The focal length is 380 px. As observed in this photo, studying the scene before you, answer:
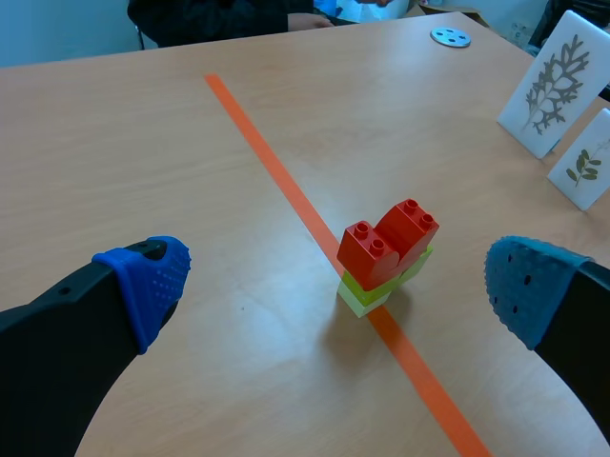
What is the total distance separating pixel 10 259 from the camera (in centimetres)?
30.7

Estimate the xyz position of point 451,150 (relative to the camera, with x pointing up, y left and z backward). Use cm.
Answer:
(10.3, -17.2, -44.9)

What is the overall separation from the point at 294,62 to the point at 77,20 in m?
0.58

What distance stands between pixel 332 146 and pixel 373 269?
225 millimetres

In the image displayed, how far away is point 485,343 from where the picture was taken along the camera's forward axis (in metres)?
0.31

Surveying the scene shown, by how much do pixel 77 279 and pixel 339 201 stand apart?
1.045 feet

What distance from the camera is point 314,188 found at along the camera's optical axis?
1.278 feet

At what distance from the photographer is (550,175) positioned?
17.15 inches

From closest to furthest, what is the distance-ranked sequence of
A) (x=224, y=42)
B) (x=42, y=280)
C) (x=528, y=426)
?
(x=528, y=426) → (x=42, y=280) → (x=224, y=42)

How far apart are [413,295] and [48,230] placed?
32.5 cm

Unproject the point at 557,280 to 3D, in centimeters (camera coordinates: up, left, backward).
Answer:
(-1.0, -5.6, -8.4)

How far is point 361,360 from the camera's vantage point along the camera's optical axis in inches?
11.30

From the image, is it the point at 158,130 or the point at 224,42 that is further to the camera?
the point at 224,42

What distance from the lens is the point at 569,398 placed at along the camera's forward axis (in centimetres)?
28.5

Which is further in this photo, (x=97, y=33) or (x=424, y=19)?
(x=97, y=33)

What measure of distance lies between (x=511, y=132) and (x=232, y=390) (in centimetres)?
45.9

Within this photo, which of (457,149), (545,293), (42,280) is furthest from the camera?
(457,149)

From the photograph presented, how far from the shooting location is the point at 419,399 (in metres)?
0.27

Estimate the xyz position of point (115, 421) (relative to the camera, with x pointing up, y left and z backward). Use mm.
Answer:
(-123, 127, -246)

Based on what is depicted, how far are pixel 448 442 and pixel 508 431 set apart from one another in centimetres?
4.7

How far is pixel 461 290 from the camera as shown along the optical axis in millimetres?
334

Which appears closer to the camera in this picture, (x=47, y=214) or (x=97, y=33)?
(x=47, y=214)

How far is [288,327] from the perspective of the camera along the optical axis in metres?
0.30
